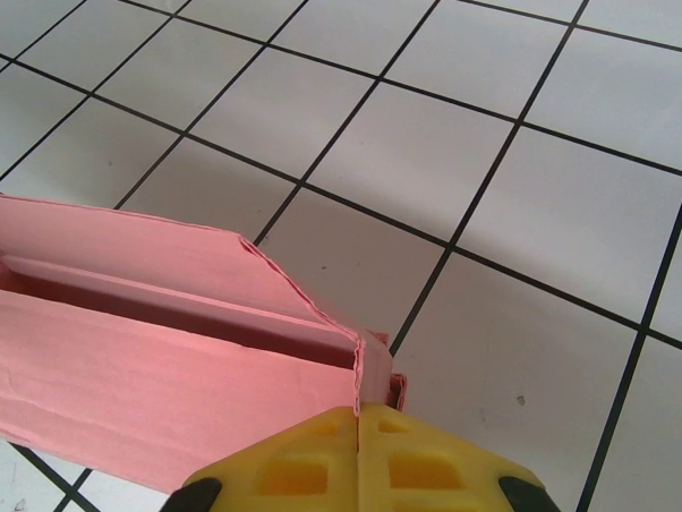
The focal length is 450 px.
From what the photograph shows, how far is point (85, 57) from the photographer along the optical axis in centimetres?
37.2

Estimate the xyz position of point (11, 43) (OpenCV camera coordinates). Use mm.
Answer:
(-287, -185, 395)

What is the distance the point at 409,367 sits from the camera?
0.708 ft

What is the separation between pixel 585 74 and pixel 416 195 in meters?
0.145

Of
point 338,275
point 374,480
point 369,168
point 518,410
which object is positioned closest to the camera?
point 374,480

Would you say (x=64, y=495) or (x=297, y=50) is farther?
(x=297, y=50)

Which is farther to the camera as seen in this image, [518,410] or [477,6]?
[477,6]

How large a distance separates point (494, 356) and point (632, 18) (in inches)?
10.46

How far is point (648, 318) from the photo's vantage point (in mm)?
211

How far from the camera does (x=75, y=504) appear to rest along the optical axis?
0.676ft

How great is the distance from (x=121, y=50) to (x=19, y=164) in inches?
4.91

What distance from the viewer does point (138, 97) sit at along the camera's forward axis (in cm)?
33.9

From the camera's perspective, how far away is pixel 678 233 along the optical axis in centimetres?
23.0

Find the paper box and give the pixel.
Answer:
[154,375]

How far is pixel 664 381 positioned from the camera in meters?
0.197

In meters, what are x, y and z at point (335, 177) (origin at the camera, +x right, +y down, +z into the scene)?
(-0.003, -0.048, 0.278)

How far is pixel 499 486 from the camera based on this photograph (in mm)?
59

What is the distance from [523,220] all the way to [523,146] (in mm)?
53
